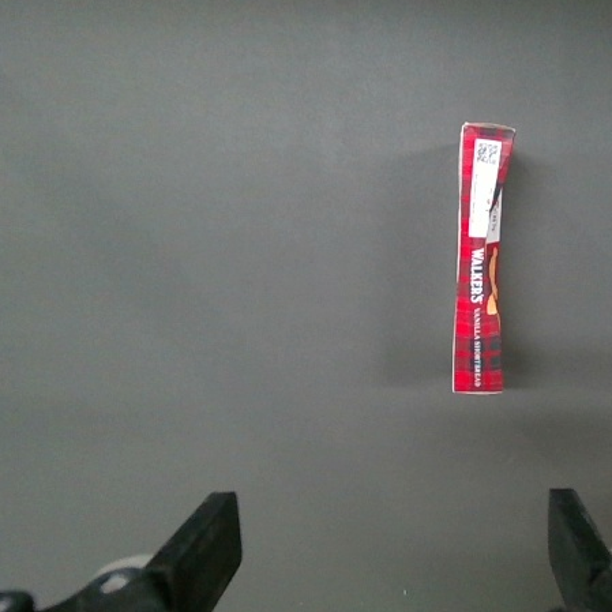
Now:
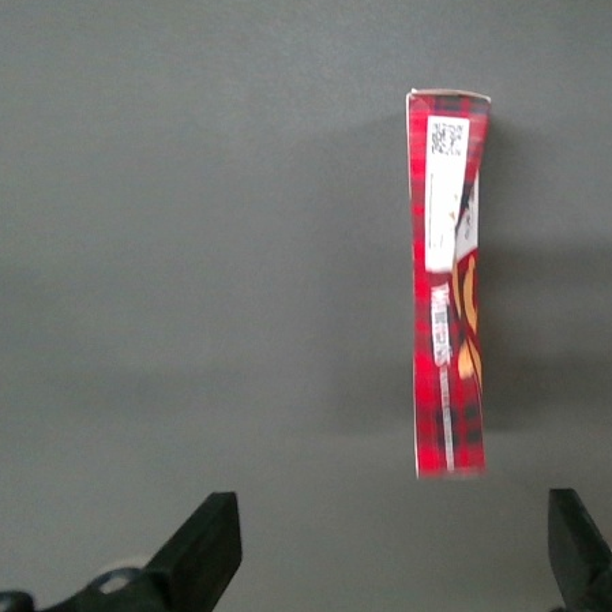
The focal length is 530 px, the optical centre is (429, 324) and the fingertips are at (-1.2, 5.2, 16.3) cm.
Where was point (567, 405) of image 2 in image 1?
[562, 369]
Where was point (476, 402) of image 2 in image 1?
[497, 337]
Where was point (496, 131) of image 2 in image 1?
[516, 160]
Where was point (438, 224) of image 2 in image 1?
[478, 206]
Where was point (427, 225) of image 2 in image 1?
[471, 207]
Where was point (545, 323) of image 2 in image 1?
[547, 304]
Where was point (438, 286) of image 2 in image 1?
[477, 250]
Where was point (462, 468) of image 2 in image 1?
[486, 387]
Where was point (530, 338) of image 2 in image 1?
[536, 315]
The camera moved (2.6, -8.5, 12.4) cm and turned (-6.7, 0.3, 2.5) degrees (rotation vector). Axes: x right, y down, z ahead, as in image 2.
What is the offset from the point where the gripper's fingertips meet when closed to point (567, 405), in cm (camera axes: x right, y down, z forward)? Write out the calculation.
Same point in image 1: (562, 369)
Lens distortion: small
Corrected for the turn = (562, 369) rotated by (6.7, -0.3, -2.5) degrees = (559, 301)
Disparity in y = 301 - 405 = -104 px
Pixels from centre = 301 - 324 = -23 px
Depth = (focal length * move down - pixels from centre * move ahead) / disparity = (530 * (-8.5) - (-23) * 12.4) / (-104) = (-4505 - (-285.2)) / (-104) = -4219.8 / (-104) = 40.6 cm
Right of the camera = (x - centre x) * depth / focal length = (567 - 429) * 40.6 / 530 = 10.6 cm
Down from the camera = (y - centre y) * depth / focal length = (405 - 324) * 40.6 / 530 = 6.2 cm
From the fingertips = (right, down, depth) - fingertips = (10.6, 6.2, 40.6) - (-1.2, 5.2, 16.3) = (11.8, 1.0, 24.3) cm
Would closing now pinch that exact spot? no
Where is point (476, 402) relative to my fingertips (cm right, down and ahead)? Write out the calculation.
Same point in image 1: (497, 337)
Lens distortion: small
Corrected for the turn = (497, 337) rotated by (6.7, -0.3, -2.5) degrees = (494, 272)
Disparity in y = 272 - 402 = -130 px
Pixels from centre = 272 - 324 = -52 px
Depth = (focal length * move down - pixels from centre * move ahead) / disparity = (530 * (-8.5) - (-52) * 12.4) / (-130) = (-4505 - (-644.8)) / (-130) = -3860.2 / (-130) = 29.7 cm
Right of the camera = (x - centre x) * depth / focal length = (476 - 429) * 29.7 / 530 = 2.6 cm
Down from the camera = (y - centre y) * depth / focal length = (402 - 324) * 29.7 / 530 = 4.4 cm
From the fingertips = (right, down, depth) - fingertips = (2.6, 4.4, 29.7) - (-1.2, 5.2, 16.3) = (3.8, -0.8, 13.4) cm
Would closing now pinch that exact spot? no
